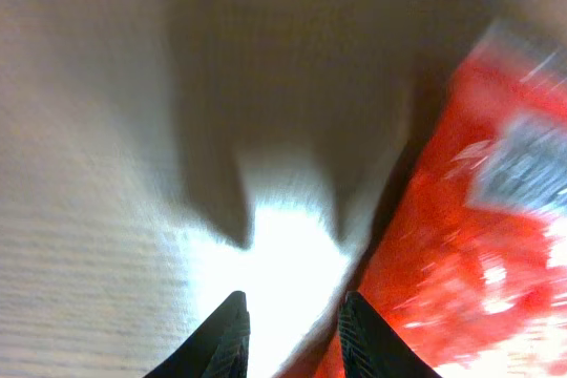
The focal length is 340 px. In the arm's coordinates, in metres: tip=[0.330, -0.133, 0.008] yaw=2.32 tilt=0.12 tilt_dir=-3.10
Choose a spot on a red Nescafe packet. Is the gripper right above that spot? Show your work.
Red Nescafe packet: at (492, 285)
Where the gripper would land: (284, 274)
Error right in the image ≈ 0.058 m
Error up in the image ≈ 0.007 m, after correcting for the viewing angle (in raw pixels, the point is below the landing spot)
Image right, in the arm's axes = (cos(yaw), sin(yaw)) = (cos(2.32), sin(2.32)) = (-0.681, 0.732)
Image up, in the arm's axes = (-sin(yaw), cos(yaw)) = (-0.732, -0.681)
Move = error right × image right + error up × image up = 0.058 × (-0.681, 0.732) + 0.007 × (-0.732, -0.681) = (-0.045, 0.038) m
New position = tip + move = (0.330, -0.133) + (-0.045, 0.038) = (0.285, -0.095) m
Distance to move = √((-0.045)² + 0.038²) = 0.059 m
Lined up (within 0.02 m)? 0.059 ≥ 0.02, so no
